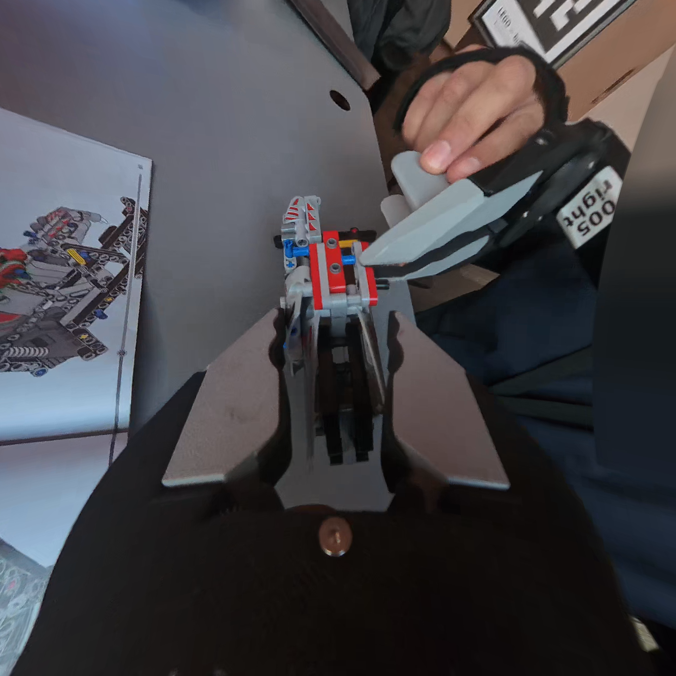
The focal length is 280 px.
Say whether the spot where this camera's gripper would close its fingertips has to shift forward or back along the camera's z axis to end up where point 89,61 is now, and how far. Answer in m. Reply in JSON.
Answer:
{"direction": "forward", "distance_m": 0.058}

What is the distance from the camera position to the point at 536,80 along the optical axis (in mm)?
161

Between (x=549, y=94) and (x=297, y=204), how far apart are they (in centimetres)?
15.5

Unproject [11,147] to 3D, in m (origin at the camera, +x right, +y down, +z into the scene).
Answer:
(-0.187, -0.109, 0.162)

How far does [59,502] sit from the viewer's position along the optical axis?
110 millimetres

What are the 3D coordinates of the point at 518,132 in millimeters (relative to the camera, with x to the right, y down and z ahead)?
(96, -110, 152)

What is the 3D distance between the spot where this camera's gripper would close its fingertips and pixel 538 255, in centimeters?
27.7

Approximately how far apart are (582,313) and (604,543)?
19.5 centimetres

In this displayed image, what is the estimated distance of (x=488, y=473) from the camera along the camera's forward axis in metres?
0.064

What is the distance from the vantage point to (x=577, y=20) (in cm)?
65.5

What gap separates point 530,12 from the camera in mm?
681

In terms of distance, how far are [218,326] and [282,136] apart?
239 millimetres

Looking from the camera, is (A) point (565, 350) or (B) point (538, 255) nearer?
(A) point (565, 350)

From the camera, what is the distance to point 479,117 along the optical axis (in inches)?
5.79

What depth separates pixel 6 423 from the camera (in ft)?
0.387

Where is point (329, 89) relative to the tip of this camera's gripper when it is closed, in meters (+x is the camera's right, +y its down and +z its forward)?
(-0.011, -0.338, 0.251)

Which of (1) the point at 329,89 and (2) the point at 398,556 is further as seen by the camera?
(1) the point at 329,89

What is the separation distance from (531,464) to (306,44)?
58.6 cm

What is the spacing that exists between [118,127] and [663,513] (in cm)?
48.8

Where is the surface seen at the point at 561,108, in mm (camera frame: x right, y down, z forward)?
(124, -128, 158)

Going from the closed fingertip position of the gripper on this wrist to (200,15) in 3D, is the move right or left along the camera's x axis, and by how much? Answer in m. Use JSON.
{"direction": "left", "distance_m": 0.147}

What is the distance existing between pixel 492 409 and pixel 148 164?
0.263m

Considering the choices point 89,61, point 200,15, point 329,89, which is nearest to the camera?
point 89,61

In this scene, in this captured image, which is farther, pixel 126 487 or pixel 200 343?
pixel 200 343

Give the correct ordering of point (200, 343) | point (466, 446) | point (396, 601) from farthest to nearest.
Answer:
point (200, 343) → point (466, 446) → point (396, 601)

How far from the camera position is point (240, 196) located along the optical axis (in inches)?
9.58

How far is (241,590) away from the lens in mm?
44
